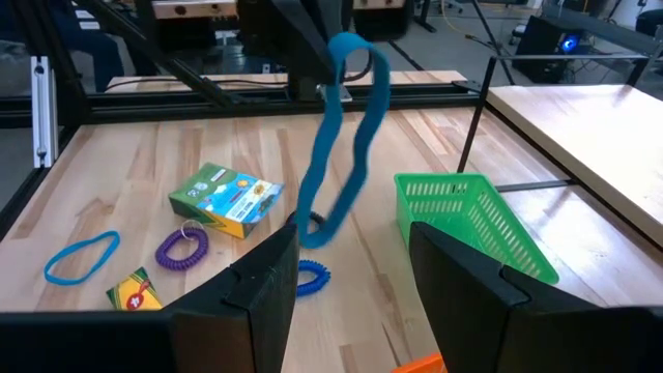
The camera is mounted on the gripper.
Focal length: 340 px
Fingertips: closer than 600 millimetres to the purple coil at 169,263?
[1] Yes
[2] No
1
